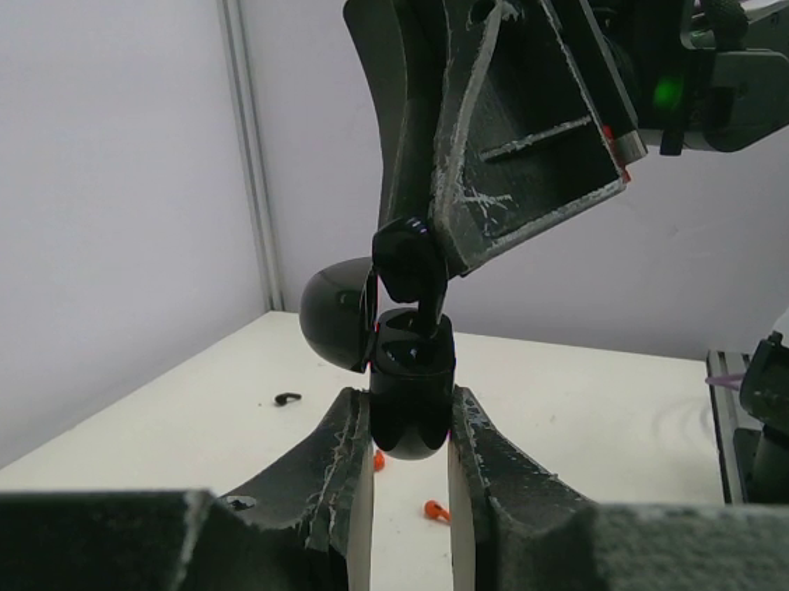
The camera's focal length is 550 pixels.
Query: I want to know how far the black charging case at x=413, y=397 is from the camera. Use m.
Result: The black charging case at x=413, y=397 sits about 0.123 m away.
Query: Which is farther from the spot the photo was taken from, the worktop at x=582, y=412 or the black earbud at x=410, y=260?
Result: The worktop is the more distant one.
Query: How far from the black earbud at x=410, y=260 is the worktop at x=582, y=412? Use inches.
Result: 21.6 in or so.
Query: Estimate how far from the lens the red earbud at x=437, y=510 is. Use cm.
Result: Approximately 48.1 cm.
